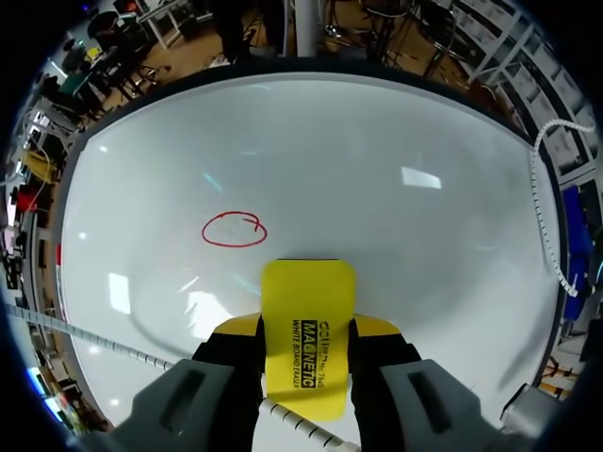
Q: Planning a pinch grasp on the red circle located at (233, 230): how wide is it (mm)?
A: 26 mm, roughly.
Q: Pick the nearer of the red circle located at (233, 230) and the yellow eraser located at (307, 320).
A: The nearer one is the yellow eraser.
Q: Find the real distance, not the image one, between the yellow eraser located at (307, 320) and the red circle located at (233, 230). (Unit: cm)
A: Just about 7.9 cm.
